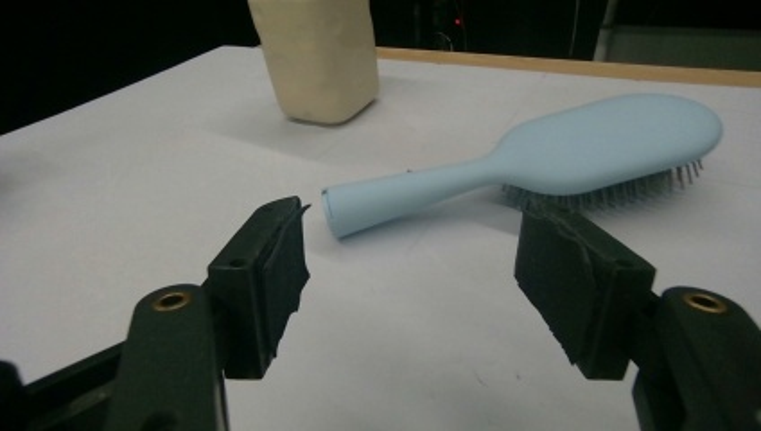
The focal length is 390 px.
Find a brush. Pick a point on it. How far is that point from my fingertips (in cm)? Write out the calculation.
Where the fingertips would meet: pixel (410, 238), depth ≈ 11.2 cm
Brush: pixel (616, 140), depth ≈ 20.3 cm
Ahead = object depth − fingertip depth = 20.3 − 11.2 = 9.1 cm
Right of the fingertips ≈ 11.5 cm
Down from the fingertips ≈ -4.5 cm
Distance = √(ahead² + right² + down²) = √(9.1² + 11.5² + (-4.5)²) = 15.3 cm
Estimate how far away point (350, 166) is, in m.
0.296
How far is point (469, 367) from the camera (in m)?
0.162
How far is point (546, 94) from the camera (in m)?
0.347
